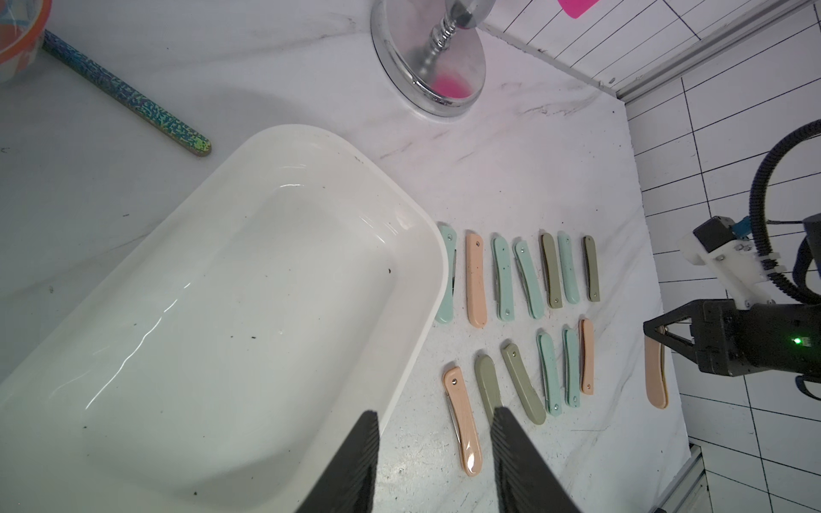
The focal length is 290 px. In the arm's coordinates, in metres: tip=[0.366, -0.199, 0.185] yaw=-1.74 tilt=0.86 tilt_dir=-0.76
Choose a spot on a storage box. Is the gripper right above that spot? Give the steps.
Storage box: at (289, 129)
Going straight down, the gripper lands at: (311, 364)
Offset right in the image ≈ -0.038 m
Offset up in the image ≈ 0.147 m
Image right, in the arm's axes = (cos(yaw), sin(yaw)) = (cos(-1.74), sin(-1.74)) = (-0.168, -0.986)
Image up, in the arm's axes = (-sin(yaw), cos(yaw)) = (0.986, -0.168)
Move = offset right × image right + offset up × image up = -0.038 × (-0.168, -0.986) + 0.147 × (0.986, -0.168) = (0.151, 0.013) m
Goal = tip + move = (0.366, -0.199) + (0.151, 0.013) = (0.517, -0.186) m
Distance to move = √(0.151² + 0.013²) = 0.152 m
Lined up (within 0.02 m)? 0.152 ≥ 0.02, so no
